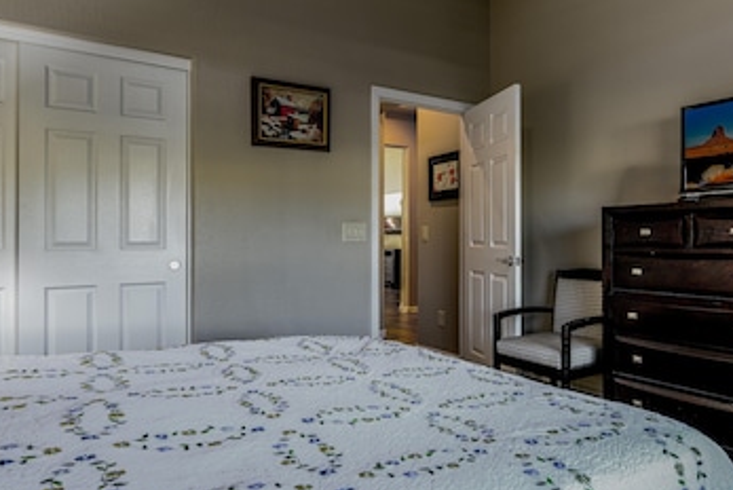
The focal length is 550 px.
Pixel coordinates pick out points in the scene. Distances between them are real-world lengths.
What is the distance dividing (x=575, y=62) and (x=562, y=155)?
650 millimetres

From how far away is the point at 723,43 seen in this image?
2791mm

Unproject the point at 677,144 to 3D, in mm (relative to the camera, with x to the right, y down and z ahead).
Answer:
(1819, -586, 3018)

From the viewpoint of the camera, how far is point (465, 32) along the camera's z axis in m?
4.31

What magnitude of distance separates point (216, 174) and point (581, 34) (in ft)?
8.52

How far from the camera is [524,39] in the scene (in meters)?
4.11

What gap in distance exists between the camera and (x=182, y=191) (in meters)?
3.33

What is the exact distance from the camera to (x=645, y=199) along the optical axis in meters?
3.20

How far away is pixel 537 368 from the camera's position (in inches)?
122

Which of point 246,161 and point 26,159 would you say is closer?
point 26,159

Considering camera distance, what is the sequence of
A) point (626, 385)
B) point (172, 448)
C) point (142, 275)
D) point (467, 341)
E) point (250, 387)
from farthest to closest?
point (467, 341) > point (142, 275) > point (626, 385) > point (250, 387) > point (172, 448)

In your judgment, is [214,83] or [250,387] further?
[214,83]

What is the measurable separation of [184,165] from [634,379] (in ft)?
8.97

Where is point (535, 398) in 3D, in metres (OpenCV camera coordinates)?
(0.46, 0.41, 1.44)

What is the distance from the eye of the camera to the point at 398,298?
926cm

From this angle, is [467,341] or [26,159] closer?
[26,159]

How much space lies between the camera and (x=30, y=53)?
297 centimetres

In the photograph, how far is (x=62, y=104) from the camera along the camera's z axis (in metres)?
3.04

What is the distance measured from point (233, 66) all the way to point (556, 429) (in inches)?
116

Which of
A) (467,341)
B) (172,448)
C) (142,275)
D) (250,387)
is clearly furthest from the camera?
(467,341)

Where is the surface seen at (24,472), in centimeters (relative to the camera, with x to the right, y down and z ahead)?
(-59, 40, 106)

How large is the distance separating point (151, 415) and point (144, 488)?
42 cm

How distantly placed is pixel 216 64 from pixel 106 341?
5.52 feet
